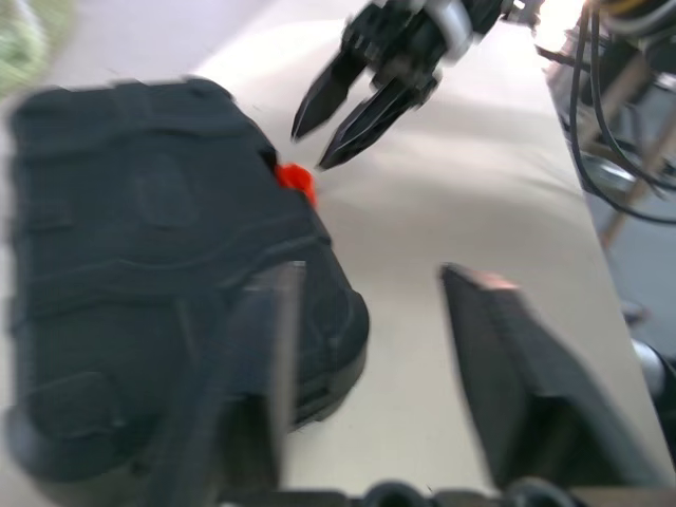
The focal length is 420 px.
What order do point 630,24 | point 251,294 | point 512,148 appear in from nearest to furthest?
point 251,294 → point 630,24 → point 512,148

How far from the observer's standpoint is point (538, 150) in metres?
0.371

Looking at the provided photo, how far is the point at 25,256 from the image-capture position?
153mm

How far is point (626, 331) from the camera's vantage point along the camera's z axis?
25.5 centimetres

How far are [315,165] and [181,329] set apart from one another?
0.180 meters

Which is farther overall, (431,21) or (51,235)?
(431,21)

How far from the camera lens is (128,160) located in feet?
0.630

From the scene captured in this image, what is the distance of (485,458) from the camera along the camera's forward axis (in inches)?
3.00

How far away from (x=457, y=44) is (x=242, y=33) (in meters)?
0.258

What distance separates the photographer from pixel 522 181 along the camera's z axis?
1.101ft

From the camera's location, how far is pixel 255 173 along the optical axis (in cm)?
20.3

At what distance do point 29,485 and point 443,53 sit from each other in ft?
0.919

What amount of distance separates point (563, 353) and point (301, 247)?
125 mm

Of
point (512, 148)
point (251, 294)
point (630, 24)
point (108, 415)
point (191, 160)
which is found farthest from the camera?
point (512, 148)

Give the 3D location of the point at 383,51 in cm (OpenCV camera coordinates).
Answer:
(2.7, -11.8, 23.9)

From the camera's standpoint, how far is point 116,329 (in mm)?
141

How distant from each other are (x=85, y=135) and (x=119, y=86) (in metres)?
0.048

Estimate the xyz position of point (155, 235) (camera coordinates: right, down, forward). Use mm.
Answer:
(-73, -8, 167)

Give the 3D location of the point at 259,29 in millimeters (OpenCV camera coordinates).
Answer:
(-79, -230, 419)

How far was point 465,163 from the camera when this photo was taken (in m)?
0.336

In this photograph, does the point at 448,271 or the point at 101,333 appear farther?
the point at 101,333

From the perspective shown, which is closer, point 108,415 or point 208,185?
point 108,415

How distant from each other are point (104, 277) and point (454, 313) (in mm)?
125
